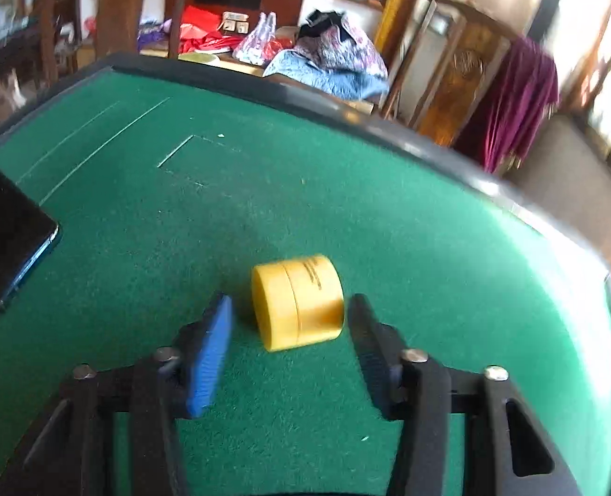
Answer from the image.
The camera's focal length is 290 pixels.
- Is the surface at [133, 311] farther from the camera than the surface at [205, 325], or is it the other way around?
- the surface at [133, 311]
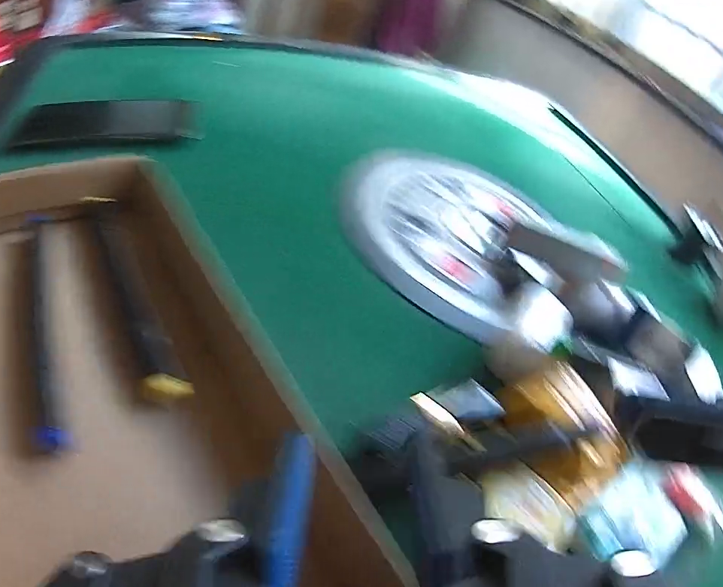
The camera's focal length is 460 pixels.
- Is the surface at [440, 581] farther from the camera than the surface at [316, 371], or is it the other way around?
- the surface at [316, 371]
